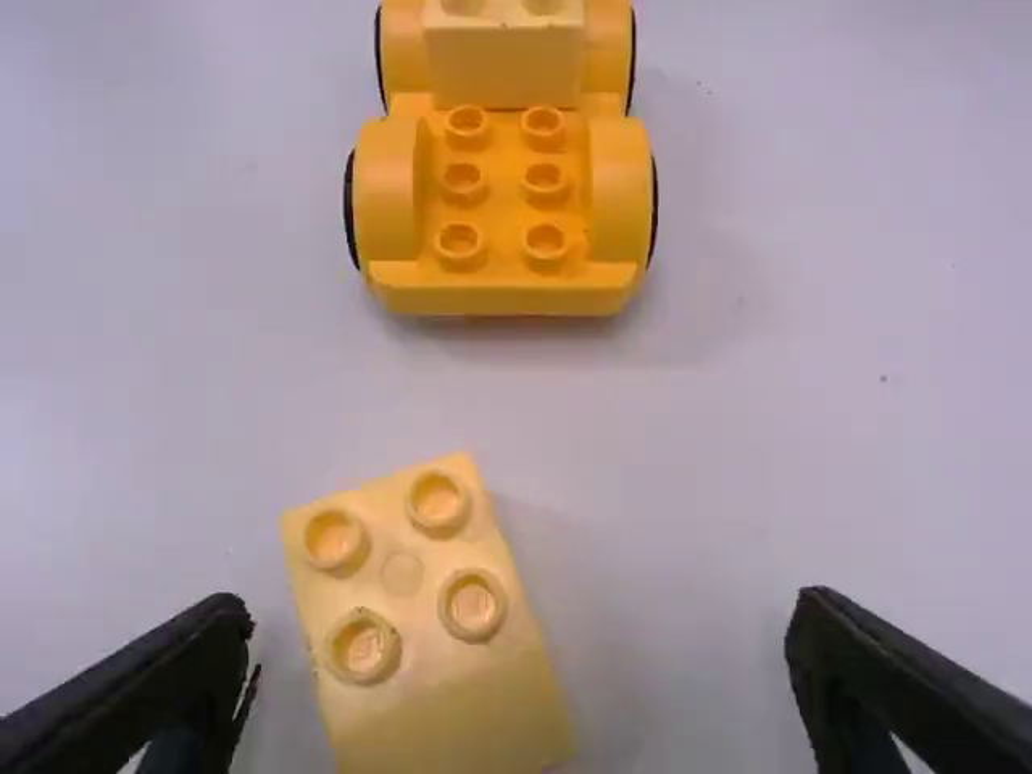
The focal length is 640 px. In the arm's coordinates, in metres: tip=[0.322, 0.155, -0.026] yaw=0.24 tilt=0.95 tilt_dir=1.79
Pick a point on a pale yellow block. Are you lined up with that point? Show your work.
Pale yellow block: at (503, 62)
Going straight down, the gripper lands at: (522, 626)
Offset right in the image ~ -0.003 m
Offset up in the image ~ 0.108 m
Image right, in the arm's axes = (cos(yaw), sin(yaw)) = (cos(0.24), sin(0.24)) = (0.971, 0.238)
Image up, in the arm's axes = (-sin(yaw), cos(yaw)) = (-0.238, 0.971)
Move = offset right * image right + offset up * image up = -0.003 * (0.971, 0.238) + 0.108 * (-0.238, 0.971) = (-0.029, 0.104) m
New position = tip + move = (0.322, 0.155) + (-0.029, 0.104) = (0.293, 0.259) m
Length of the move = sqrt((-0.029)**2 + 0.104**2) = 0.108 m
Lined up (within 0.02 m)? 0.108 >= 0.02, so no
